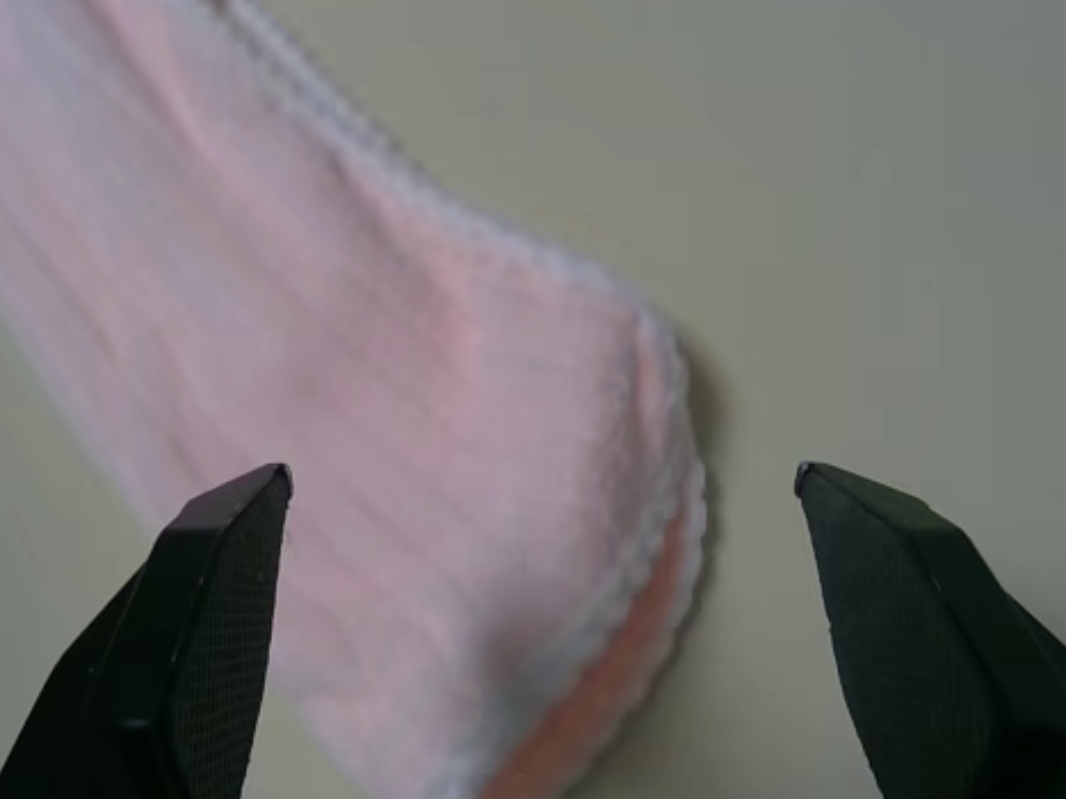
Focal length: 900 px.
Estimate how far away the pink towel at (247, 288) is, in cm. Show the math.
Real size ≈ 13.2 cm
Endpoints: (74, 426), (406, 162)
Apparent size = √((406 - 74)² + (426 - 162)²) = 424 px
Depth = focal length × real size / apparent size = 900 × 13.2 / 424 = 28.0 cm
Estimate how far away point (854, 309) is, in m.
0.22
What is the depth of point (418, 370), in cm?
24.7
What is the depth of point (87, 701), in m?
0.08
